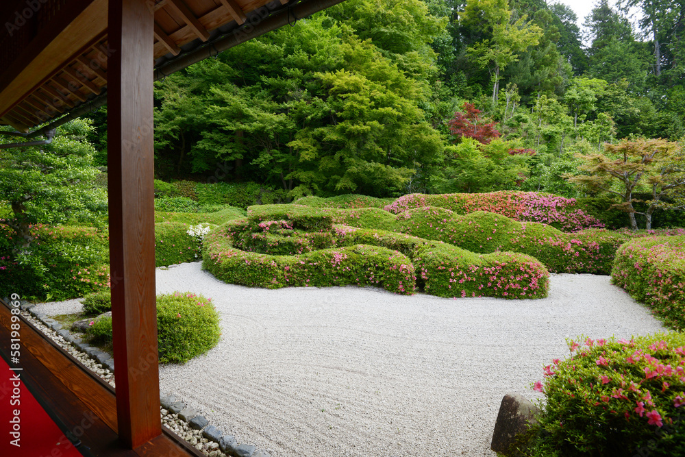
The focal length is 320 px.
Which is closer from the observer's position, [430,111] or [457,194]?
[457,194]

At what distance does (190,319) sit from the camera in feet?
10.3

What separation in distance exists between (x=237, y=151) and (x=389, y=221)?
26.9ft

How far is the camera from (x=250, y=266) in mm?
5293

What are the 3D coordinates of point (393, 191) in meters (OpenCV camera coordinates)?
(1.95, -1.41, 12.20)

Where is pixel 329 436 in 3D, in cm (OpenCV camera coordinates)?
(-8, 136, 208)

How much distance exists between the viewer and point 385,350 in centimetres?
322

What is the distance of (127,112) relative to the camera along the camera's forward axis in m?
1.31

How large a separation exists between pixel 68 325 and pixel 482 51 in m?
21.2

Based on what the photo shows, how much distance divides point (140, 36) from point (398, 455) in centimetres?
256

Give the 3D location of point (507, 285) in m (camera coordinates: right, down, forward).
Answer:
(2.50, 0.86, 4.86)

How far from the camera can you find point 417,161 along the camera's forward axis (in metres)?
11.9

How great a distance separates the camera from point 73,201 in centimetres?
426

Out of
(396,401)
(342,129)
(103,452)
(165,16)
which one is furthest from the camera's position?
(342,129)

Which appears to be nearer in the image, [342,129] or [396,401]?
[396,401]

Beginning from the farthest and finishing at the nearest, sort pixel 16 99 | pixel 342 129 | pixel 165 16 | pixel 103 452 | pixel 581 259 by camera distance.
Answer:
pixel 342 129
pixel 581 259
pixel 16 99
pixel 165 16
pixel 103 452

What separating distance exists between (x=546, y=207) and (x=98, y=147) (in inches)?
611

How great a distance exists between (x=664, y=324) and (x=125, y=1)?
5.77 m

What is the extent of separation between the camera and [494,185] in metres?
10.5

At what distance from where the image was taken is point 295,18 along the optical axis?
5.19 feet

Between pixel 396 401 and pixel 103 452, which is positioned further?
pixel 396 401

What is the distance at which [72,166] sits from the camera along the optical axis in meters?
4.44

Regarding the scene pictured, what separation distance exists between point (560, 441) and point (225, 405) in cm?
212
